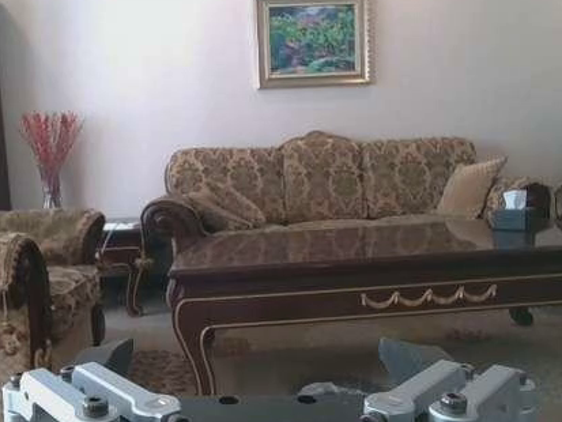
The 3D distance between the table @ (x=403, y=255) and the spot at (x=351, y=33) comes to 8.0 feet.
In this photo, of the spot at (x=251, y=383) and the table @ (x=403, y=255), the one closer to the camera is the table @ (x=403, y=255).
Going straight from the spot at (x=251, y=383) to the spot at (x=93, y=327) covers 2.5 feet.
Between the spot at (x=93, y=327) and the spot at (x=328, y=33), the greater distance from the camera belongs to the spot at (x=328, y=33).
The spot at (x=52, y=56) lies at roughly 11.5 feet from the camera.
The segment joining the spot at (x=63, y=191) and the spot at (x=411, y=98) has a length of 8.2 feet.
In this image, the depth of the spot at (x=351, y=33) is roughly 12.4 feet.
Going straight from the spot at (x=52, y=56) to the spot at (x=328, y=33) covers 6.2 feet.
